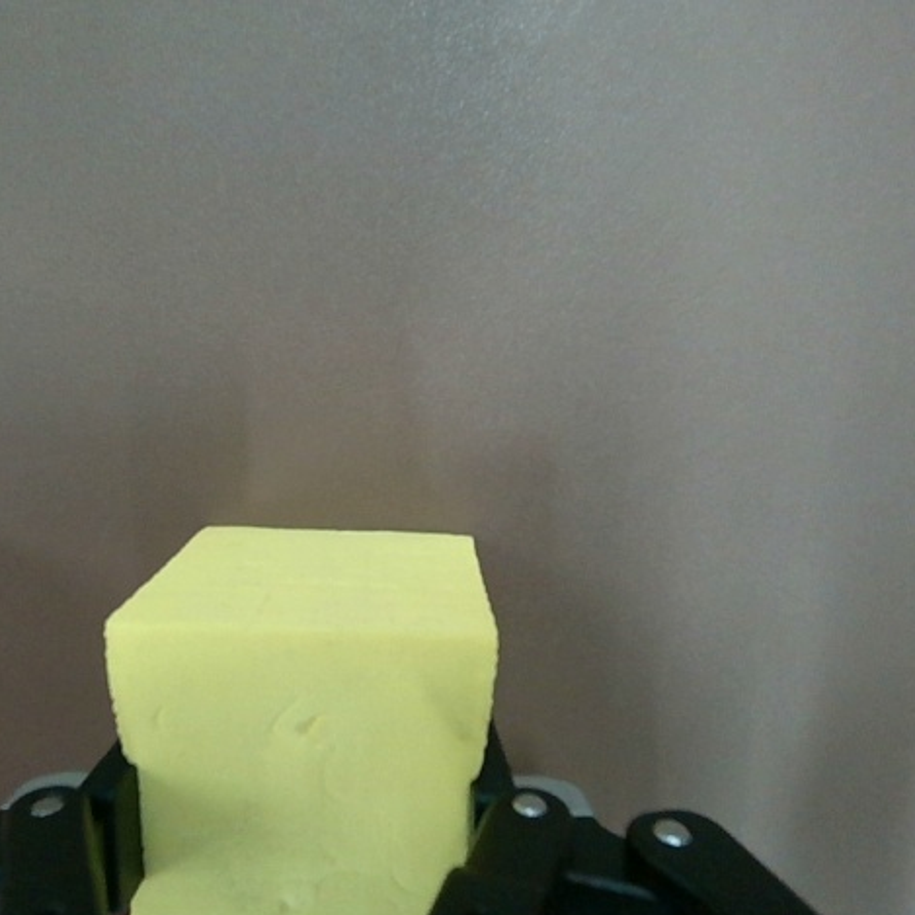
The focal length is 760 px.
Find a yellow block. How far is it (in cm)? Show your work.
Pixel: (303, 674)
Edge pixels: (119, 731), (484, 731)
Apparent size = 484 - 119 = 365 px
Real size ≈ 5.9 cm
Depth = focal length × real size / apparent size = 760 × 5.9 / 365 = 12.3 cm
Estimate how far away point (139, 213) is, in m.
0.17
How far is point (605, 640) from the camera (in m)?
0.18
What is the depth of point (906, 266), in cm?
16.1
